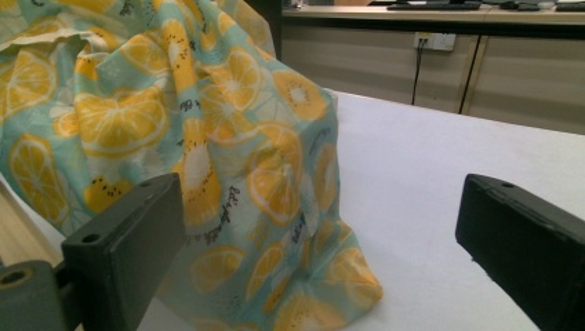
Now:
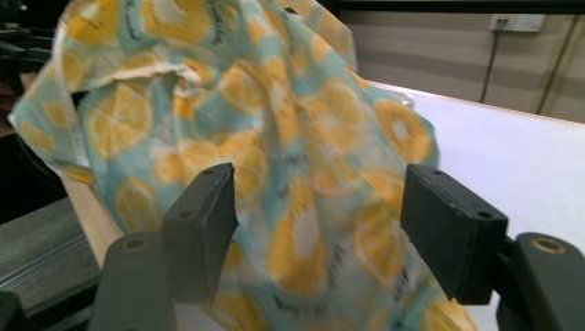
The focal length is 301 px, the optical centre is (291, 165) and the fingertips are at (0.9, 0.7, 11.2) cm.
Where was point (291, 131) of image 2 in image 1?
[185, 80]
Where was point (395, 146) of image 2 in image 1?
[292, 105]
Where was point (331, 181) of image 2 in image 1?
[229, 132]
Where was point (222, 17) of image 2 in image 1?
out of view
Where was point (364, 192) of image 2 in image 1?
[259, 140]
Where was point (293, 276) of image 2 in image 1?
[183, 205]
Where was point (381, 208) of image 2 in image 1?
[273, 154]
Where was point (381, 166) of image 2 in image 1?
[274, 118]
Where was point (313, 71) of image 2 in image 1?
[220, 43]
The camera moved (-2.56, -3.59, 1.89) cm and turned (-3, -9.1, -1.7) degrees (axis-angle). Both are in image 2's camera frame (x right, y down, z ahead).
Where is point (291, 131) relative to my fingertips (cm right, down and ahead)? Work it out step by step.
Same point in image 1: (185, 80)
Lens distortion: small
Corrected for the turn = (185, 80) rotated by (3, 9.1, 1.7) degrees = (238, 64)
Disparity in y = 64 - 131 = -67 px
Pixels from centre = 64 - 165 = -101 px
Depth = (focal length * move down - pixels from centre * move ahead) / disparity = (301 * (-3.59) - (-101) * 1.89) / (-67) = (-1080.59 - (-190.89)) / (-67) = -889.7 / (-67) = 13.3 cm
Right of the camera = (x - centre x) * depth / focal length = (291 - 291) * 13.3 / 301 = 0.0 cm
Down from the camera = (y - centre y) * depth / focal length = (131 - 165) * 13.3 / 301 = -1.5 cm
From the fingertips = (right, down, depth) - fingertips = (0.0, -1.5, 13.3) - (0.9, 0.7, 11.2) = (-0.9, -2.2, 2.1) cm
Between the fingers? no
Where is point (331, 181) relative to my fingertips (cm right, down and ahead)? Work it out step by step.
Same point in image 1: (229, 132)
Lens distortion: small
Corrected for the turn = (229, 132) rotated by (3, 9.1, 1.7) degrees = (279, 116)
Disparity in y = 116 - 181 = -65 px
Pixels from centre = 116 - 165 = -49 px
Depth = (focal length * move down - pixels from centre * move ahead) / disparity = (301 * (-3.59) - (-49) * 1.89) / (-65) = (-1080.59 - (-92.61)) / (-65) = -987.98 / (-65) = 15.2 cm
Right of the camera = (x - centre x) * depth / focal length = (331 - 291) * 15.2 / 301 = 2.0 cm
Down from the camera = (y - centre y) * depth / focal length = (181 - 165) * 15.2 / 301 = 0.8 cm
From the fingertips = (right, down, depth) - fingertips = (2.0, 0.8, 15.2) - (0.9, 0.7, 11.2) = (1.1, 0.1, 4.0) cm
Between the fingers? no
